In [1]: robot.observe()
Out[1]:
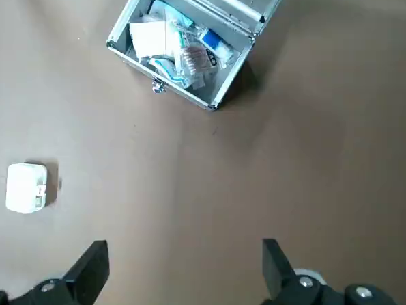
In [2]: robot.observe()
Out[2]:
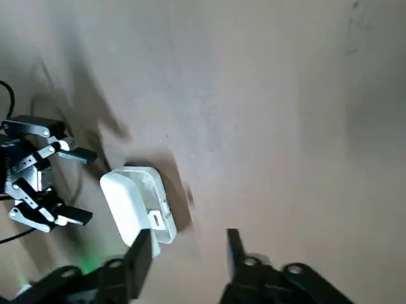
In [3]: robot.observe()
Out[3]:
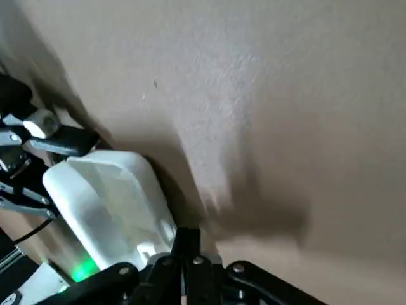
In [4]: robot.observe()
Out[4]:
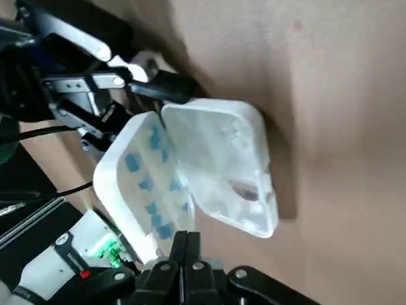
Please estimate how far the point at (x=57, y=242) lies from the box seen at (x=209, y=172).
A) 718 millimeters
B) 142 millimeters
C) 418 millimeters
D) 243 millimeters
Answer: A
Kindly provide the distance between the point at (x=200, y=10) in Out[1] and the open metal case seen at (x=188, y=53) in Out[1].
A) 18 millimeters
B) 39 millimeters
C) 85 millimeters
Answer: C
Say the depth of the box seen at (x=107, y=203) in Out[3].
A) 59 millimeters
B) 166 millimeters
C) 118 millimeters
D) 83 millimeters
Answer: B
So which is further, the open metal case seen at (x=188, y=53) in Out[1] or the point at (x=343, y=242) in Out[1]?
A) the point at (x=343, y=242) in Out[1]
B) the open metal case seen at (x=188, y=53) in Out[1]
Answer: A
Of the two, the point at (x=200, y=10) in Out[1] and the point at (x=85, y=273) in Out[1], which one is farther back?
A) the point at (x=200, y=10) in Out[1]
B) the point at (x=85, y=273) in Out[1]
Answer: A
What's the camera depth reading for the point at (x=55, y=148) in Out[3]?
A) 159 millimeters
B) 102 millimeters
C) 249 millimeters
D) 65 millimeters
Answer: A
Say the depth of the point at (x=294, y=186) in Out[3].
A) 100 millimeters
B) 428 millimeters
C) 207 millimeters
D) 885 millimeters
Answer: A
